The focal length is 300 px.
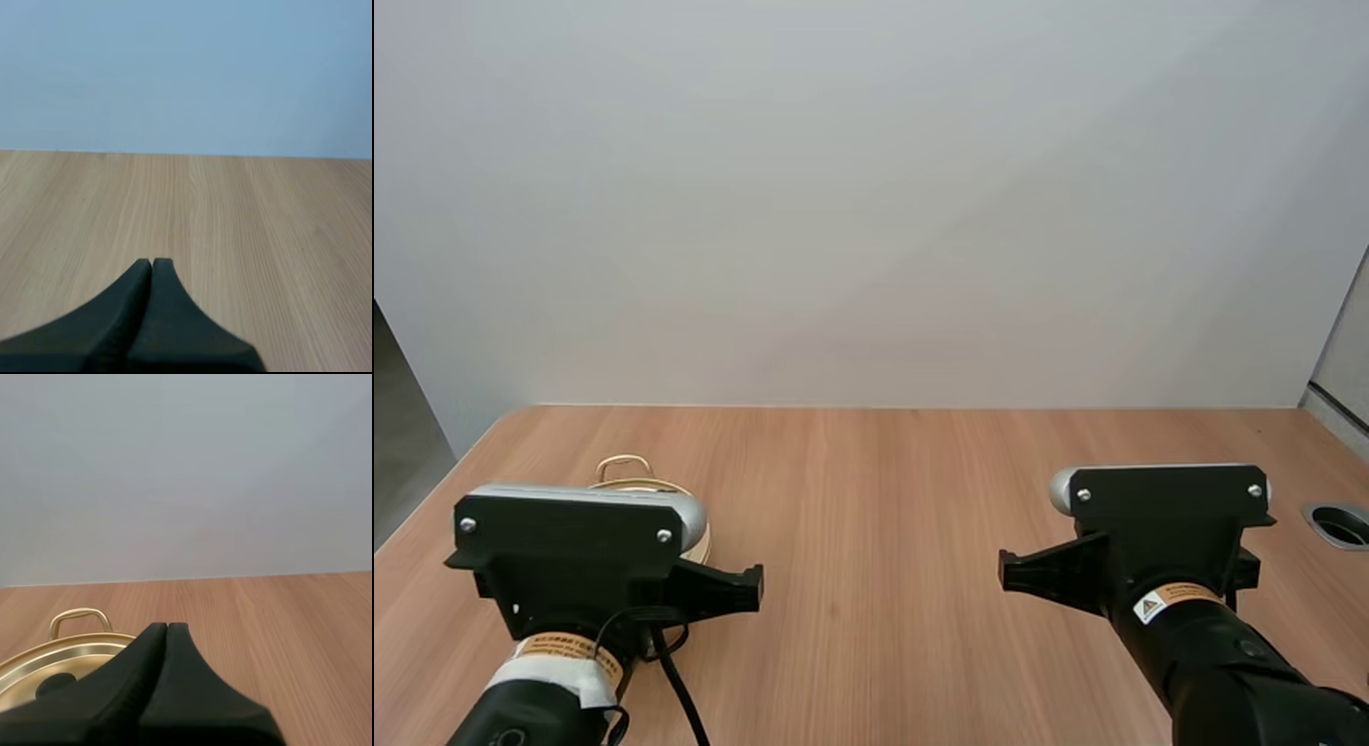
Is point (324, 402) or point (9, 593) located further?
point (9, 593)

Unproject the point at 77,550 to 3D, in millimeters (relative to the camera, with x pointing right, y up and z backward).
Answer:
(-173, 14, -491)

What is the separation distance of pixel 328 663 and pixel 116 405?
16.06 inches

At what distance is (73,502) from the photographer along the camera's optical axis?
45.7 centimetres

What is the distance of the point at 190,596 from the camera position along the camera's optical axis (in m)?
0.457

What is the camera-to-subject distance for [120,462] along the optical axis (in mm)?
431

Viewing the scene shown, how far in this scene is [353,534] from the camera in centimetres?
47.3

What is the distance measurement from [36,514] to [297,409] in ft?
1.333

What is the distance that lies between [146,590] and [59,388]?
30.0 centimetres

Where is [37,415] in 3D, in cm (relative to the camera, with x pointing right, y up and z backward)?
(-19.7, 19.2, -40.6)

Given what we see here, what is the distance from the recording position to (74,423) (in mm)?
409

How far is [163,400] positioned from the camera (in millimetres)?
396

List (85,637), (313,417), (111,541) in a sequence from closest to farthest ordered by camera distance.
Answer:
(85,637) < (313,417) < (111,541)

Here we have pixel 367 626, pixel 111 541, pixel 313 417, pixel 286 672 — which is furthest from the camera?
pixel 111 541

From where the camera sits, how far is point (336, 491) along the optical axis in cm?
44.4

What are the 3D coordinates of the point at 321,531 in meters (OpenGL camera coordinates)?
(0.217, 0.047, -0.472)

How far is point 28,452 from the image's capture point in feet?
1.399

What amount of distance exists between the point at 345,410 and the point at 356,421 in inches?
0.82

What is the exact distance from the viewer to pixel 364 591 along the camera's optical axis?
1.444 ft

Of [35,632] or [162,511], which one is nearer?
[35,632]

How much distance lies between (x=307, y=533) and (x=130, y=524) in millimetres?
280

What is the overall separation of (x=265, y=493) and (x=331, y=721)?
1.016ft
